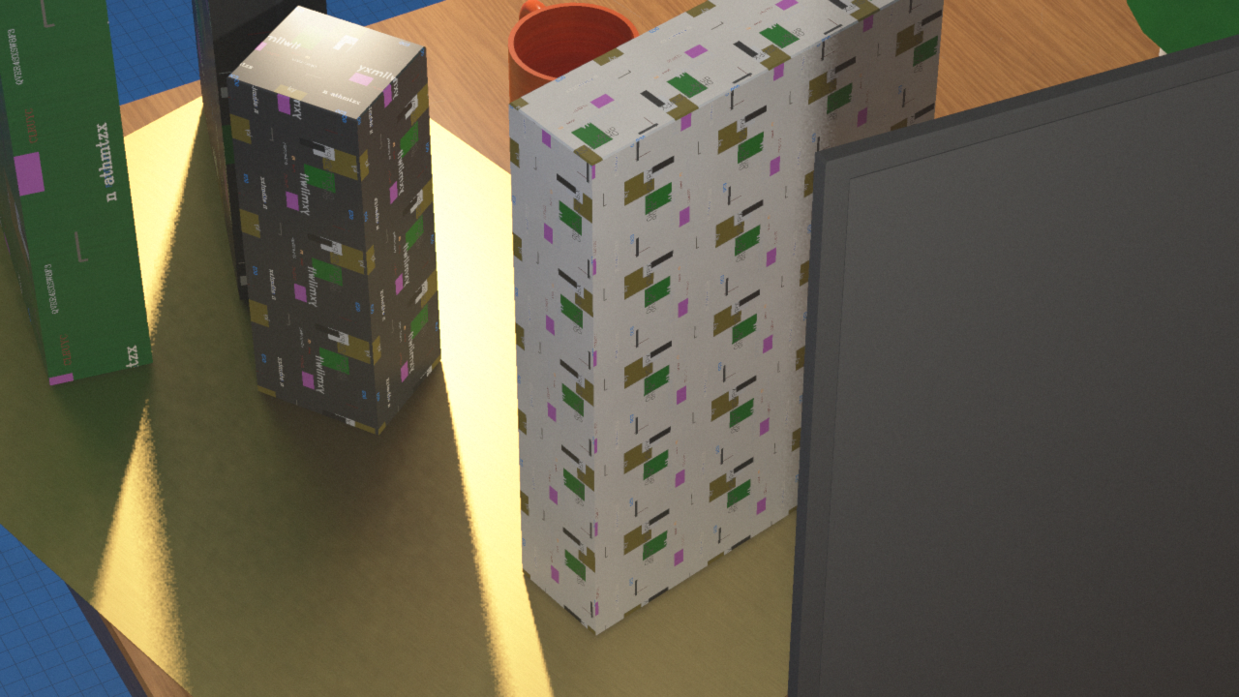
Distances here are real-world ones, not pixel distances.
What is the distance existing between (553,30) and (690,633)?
15.94 inches

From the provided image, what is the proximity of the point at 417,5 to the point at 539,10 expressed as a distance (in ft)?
4.374

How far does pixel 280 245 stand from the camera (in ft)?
5.354

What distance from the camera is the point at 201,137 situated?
1867mm

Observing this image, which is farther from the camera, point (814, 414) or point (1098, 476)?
point (1098, 476)

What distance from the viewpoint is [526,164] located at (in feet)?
4.701

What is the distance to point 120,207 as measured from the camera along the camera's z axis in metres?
1.654

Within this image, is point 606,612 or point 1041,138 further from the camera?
point 606,612

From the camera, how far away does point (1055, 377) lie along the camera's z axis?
1191 millimetres

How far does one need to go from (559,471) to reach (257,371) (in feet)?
0.763

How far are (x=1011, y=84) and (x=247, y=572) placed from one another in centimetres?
56.1

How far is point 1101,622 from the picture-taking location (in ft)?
4.263

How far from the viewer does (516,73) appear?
1.794 m

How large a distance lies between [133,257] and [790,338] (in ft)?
1.146

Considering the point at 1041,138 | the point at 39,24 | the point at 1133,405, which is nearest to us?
the point at 1041,138

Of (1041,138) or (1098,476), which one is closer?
(1041,138)

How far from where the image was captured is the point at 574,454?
4.983 feet

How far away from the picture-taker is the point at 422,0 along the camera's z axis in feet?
10.324

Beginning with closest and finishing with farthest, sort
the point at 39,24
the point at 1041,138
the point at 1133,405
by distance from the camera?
the point at 1041,138 < the point at 1133,405 < the point at 39,24

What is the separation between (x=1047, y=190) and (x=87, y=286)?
2.273 feet

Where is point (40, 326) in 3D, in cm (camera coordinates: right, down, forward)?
(-29.6, -1.1, 169.2)

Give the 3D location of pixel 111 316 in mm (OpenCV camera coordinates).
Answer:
(-260, -17, 1698)

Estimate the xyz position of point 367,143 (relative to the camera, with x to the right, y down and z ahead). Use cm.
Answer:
(-11.9, -9.7, 156.8)
